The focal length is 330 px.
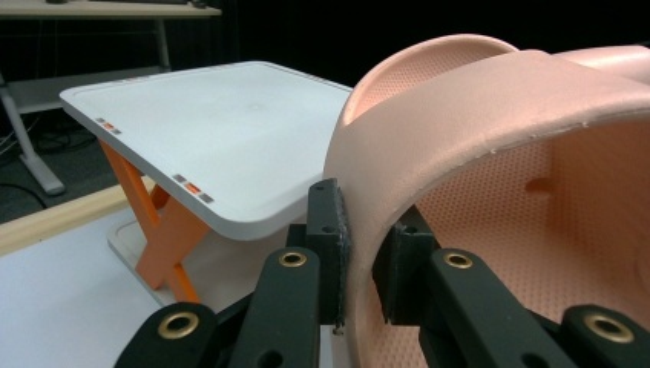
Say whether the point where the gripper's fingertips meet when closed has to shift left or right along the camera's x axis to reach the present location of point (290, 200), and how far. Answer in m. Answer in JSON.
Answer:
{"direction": "left", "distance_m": 0.029}

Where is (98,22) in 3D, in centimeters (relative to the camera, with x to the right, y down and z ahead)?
(-118.7, -85.1, 173.2)

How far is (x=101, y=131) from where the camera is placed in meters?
0.241

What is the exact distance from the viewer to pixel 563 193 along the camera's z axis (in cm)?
16.4

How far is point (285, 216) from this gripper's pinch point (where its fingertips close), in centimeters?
7.7

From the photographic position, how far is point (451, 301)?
6.0 centimetres

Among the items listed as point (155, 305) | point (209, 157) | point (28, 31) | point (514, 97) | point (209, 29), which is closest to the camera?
point (514, 97)

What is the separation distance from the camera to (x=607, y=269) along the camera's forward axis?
143mm

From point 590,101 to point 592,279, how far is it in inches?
4.59

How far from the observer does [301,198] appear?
0.625 ft

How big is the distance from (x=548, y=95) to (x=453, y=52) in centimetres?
10.5

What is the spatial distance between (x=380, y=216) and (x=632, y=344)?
0.047m

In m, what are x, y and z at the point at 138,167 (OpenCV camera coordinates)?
(-0.122, -0.011, 0.218)

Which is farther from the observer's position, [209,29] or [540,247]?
[209,29]

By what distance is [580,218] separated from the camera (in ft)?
0.516

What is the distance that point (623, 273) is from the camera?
137 mm

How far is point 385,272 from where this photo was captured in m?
0.081

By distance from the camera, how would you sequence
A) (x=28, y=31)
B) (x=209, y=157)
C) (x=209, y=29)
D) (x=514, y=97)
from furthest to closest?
(x=209, y=29)
(x=28, y=31)
(x=209, y=157)
(x=514, y=97)

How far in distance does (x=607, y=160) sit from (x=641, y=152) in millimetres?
21

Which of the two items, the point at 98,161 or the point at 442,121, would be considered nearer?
the point at 442,121

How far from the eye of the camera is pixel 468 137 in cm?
7.2

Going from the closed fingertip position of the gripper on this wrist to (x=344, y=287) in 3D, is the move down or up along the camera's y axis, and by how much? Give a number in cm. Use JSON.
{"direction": "down", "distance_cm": 1.8}

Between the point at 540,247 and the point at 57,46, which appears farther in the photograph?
the point at 57,46

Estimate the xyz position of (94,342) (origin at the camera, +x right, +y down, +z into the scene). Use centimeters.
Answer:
(-19.6, 13.5, 28.1)

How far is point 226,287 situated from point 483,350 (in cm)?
31.9

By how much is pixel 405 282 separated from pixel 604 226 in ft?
0.401

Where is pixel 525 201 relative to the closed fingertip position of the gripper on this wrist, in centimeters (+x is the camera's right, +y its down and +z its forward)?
(9.4, 0.1, 5.8)
